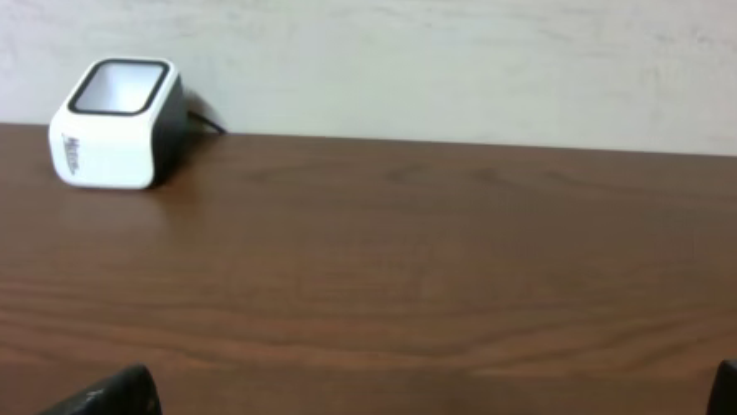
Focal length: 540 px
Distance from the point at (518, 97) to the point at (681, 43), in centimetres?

About 17.0 centimetres.

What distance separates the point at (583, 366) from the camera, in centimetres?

About 30.6 centimetres.

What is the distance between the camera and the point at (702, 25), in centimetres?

About 50.7 centimetres.

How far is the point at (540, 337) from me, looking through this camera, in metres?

About 0.326 metres.

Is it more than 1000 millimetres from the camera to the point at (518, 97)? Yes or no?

No.

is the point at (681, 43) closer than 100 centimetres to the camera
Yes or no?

Yes.

